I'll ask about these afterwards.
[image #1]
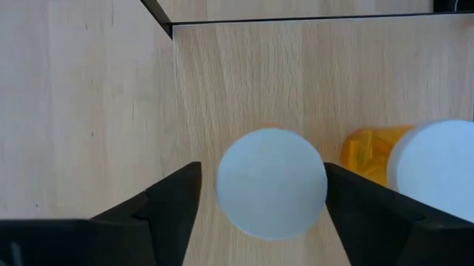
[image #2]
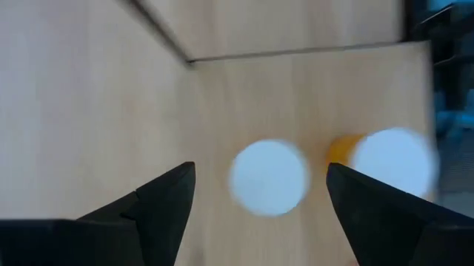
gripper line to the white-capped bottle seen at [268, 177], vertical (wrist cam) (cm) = down by 1.7
